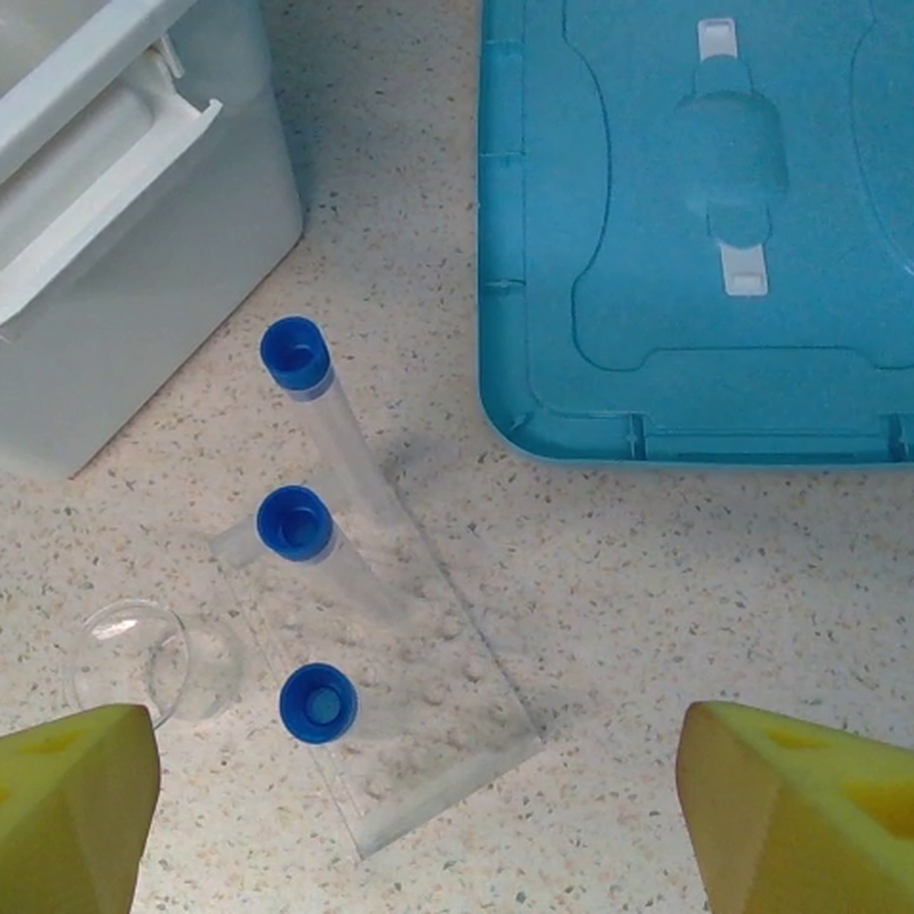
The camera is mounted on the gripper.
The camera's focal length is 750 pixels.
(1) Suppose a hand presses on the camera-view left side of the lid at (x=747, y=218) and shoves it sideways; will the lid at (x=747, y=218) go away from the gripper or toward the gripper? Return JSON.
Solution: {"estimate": "away from the gripper"}
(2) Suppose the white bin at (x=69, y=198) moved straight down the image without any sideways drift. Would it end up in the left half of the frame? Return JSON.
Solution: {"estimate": "yes"}
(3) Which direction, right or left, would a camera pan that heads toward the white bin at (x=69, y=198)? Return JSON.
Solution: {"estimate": "left"}
